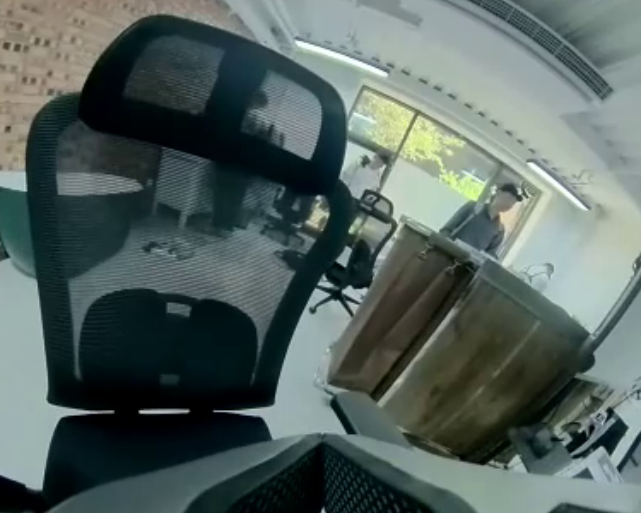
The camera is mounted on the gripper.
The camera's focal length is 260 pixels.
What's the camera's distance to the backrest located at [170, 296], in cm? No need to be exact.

36

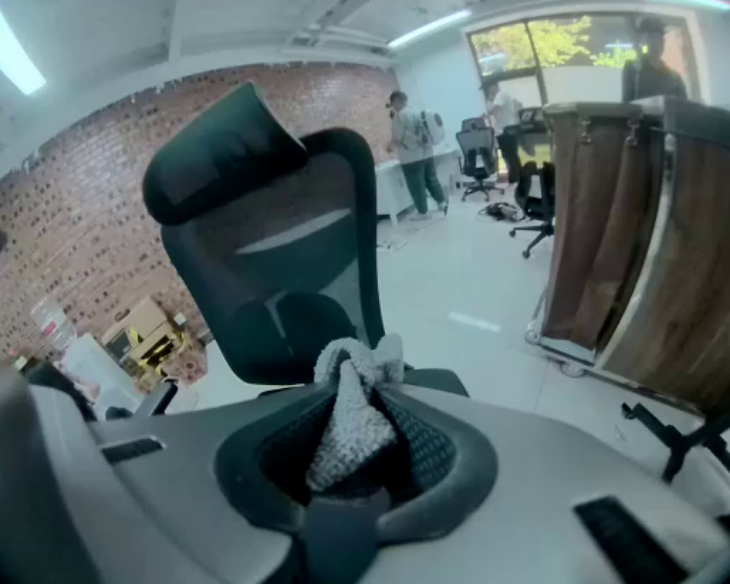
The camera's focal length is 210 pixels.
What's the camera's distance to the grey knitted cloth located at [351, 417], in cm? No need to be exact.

9

